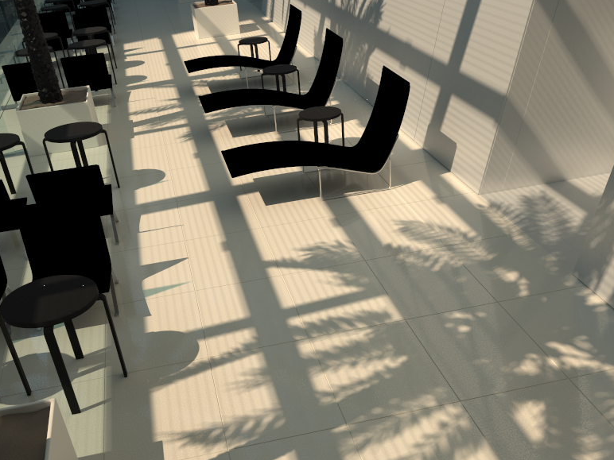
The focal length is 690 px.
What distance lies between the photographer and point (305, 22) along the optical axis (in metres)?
15.6

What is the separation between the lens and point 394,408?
15.4 feet

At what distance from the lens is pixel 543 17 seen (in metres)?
7.32

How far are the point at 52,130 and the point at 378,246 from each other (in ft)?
14.3

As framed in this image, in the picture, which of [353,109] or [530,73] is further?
[353,109]

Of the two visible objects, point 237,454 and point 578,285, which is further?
point 578,285

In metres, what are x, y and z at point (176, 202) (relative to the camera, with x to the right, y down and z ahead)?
(-1.55, -0.31, 8.45)

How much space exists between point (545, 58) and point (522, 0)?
601 millimetres

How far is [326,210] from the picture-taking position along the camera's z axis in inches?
310

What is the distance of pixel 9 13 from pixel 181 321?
38.0 feet

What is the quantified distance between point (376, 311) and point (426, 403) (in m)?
1.29

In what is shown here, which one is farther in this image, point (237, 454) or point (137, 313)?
point (137, 313)

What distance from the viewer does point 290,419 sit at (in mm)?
4652

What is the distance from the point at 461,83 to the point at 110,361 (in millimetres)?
5299

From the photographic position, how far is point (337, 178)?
28.7 ft

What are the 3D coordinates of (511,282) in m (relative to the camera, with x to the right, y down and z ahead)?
(1.80, 0.46, 6.14)

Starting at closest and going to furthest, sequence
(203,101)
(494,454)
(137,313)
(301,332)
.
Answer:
(494,454)
(301,332)
(137,313)
(203,101)

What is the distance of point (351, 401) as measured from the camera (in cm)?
479

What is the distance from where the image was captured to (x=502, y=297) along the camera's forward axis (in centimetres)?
592

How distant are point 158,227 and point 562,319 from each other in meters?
4.40

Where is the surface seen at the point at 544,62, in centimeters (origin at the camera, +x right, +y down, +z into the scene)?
(240, -166, 751)

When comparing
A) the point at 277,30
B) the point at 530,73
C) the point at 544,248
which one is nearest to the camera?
the point at 544,248

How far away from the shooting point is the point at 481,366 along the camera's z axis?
5.05 meters
